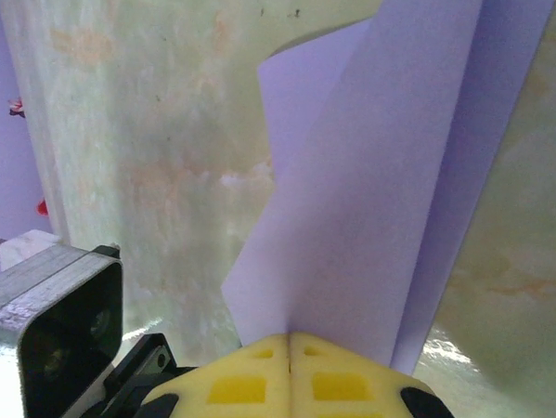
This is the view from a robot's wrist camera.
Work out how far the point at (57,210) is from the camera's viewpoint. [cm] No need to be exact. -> About 49 centimeters from the camera.
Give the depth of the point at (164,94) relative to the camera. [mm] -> Around 183 millimeters.
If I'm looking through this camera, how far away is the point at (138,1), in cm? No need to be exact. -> Maybe 19 centimeters.
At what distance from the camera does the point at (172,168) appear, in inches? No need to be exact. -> Estimated at 8 inches.
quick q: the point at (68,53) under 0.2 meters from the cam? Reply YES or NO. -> NO
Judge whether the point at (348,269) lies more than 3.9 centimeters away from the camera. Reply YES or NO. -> YES
